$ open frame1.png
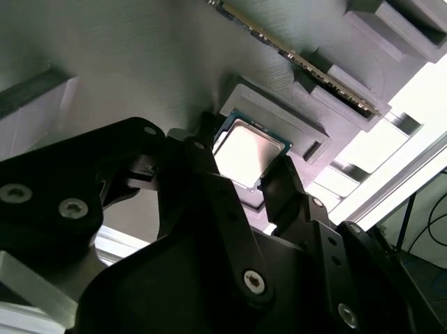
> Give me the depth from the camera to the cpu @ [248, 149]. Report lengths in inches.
5.6 inches
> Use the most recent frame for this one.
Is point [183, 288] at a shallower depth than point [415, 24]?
Yep
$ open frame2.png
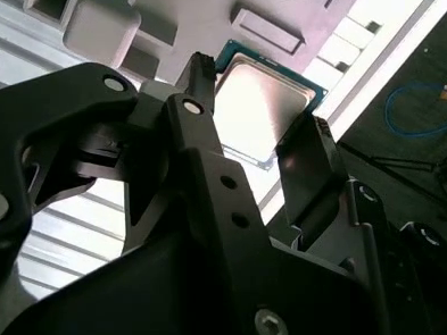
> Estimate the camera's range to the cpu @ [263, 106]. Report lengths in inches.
5.8 inches
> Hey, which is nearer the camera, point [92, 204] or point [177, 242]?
Point [177, 242]
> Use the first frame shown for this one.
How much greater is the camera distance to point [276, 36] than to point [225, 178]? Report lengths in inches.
1.1 inches
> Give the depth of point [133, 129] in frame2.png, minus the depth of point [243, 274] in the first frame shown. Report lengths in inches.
1.6 inches
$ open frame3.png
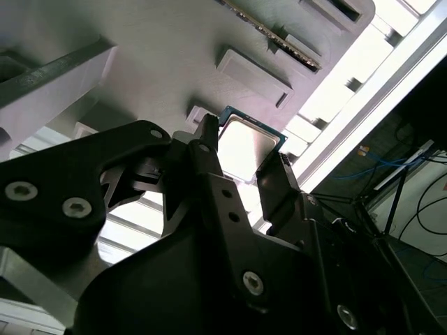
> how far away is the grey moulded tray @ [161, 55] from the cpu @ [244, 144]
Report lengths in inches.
4.0 inches
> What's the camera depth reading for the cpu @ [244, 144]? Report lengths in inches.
5.9 inches
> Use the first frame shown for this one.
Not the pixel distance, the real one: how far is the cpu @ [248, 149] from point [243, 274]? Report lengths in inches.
3.4 inches
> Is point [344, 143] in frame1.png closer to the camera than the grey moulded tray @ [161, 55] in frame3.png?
Yep
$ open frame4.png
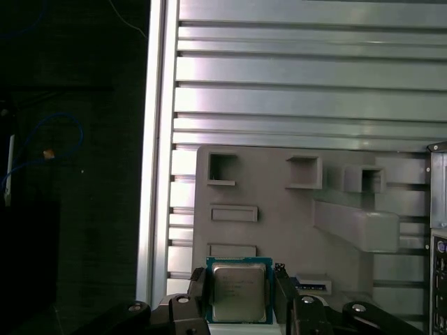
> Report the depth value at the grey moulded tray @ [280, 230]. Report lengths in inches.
13.1 inches
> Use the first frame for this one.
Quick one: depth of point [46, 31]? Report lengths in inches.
4.9 inches
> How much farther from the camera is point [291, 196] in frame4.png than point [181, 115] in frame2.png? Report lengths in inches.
9.1 inches
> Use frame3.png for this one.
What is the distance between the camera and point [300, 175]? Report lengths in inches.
10.5 inches
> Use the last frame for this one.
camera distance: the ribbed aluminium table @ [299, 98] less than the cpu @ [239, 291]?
Nope
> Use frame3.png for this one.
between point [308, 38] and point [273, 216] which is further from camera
Point [308, 38]
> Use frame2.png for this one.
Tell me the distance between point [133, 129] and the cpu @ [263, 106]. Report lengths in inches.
2.2 inches
